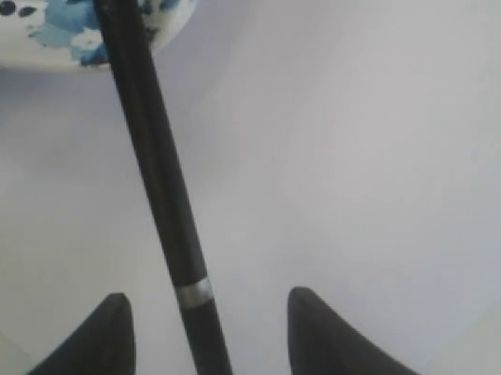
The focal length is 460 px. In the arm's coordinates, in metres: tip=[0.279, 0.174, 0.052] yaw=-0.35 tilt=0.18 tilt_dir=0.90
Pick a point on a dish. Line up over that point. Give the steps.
Dish: at (41, 34)
Where the gripper would land: (207, 333)
Offset right in the picture: about -0.046 m
Offset up in the picture: about 0.077 m
Picture right, in the arm's axes = (cos(yaw), sin(yaw)) = (cos(-0.35), sin(-0.35)) = (0.939, -0.343)
Picture up, in the arm's axes = (-sin(yaw), cos(yaw)) = (0.343, 0.939)
Move = offset right * picture right + offset up * picture up = -0.046 * (0.939, -0.343) + 0.077 * (0.343, 0.939) = (-0.017, 0.088) m
New position = tip + move = (0.279, 0.174) + (-0.017, 0.088) = (0.262, 0.262) m
Distance to move = sqrt((-0.017)^2 + 0.088^2) = 0.090 m
Lined up to begin with (within 0.02 m)? 0.090 >= 0.02, so no
